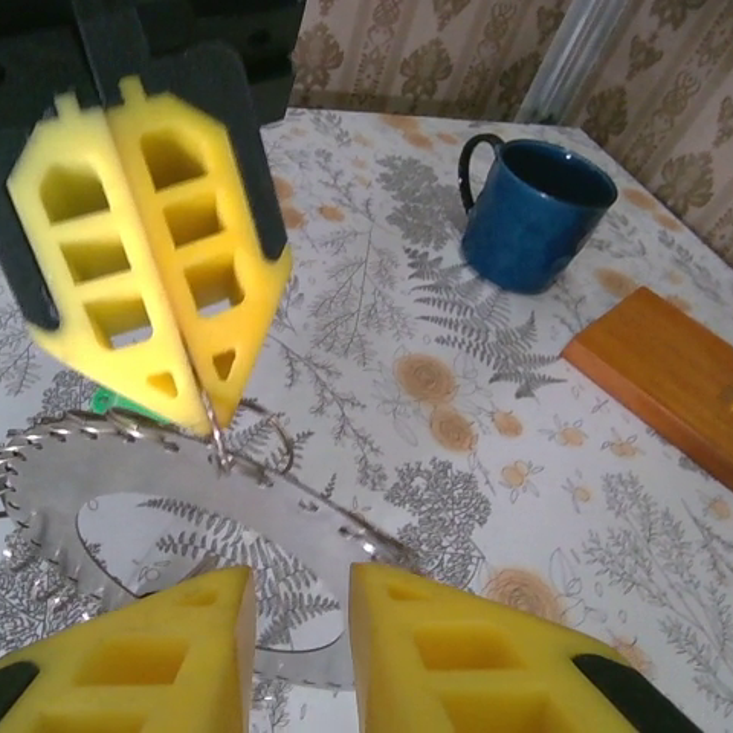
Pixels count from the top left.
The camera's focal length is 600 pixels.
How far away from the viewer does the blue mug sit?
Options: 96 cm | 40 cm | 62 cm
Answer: 40 cm
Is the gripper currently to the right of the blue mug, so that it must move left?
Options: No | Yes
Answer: No
